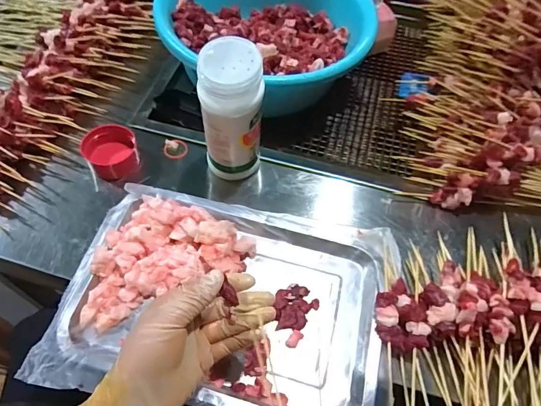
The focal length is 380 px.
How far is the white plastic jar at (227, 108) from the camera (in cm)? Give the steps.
Edges: (231, 36), (231, 180)
Real span: about 15.8 cm
Apparent span = 180 - 36 = 144 px
Distance = focal length * real span / apparent span = 380 * 15.8 / 144 = 41.7 cm
